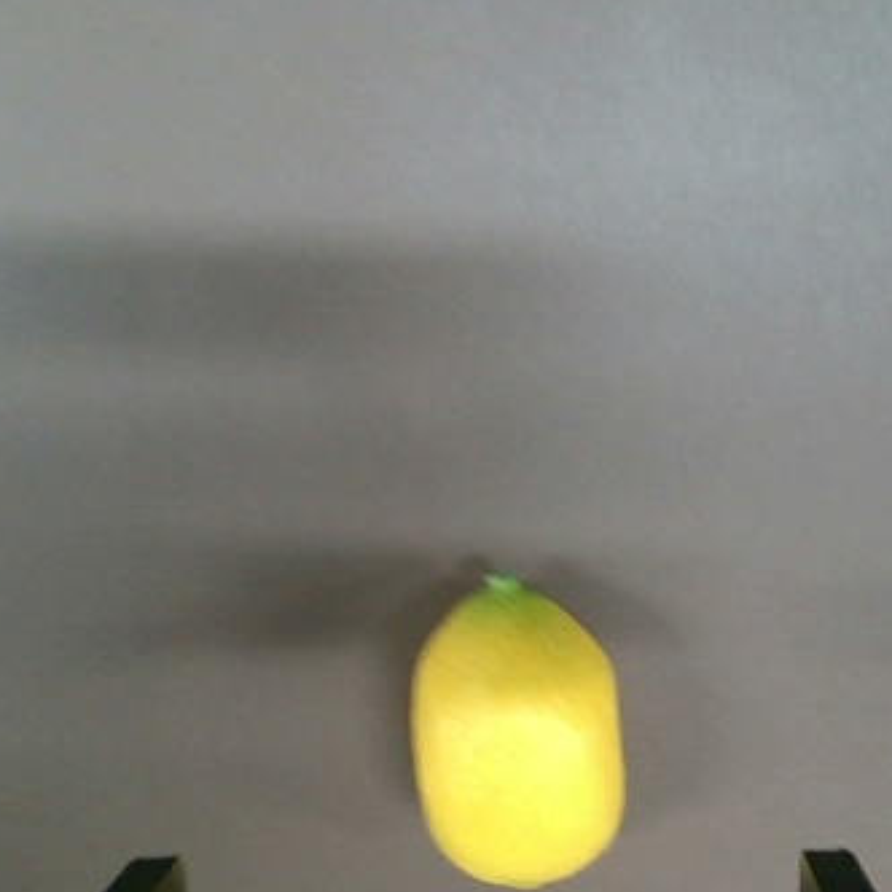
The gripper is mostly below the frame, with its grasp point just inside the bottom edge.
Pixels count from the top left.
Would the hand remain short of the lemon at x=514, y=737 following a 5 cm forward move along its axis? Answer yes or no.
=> yes
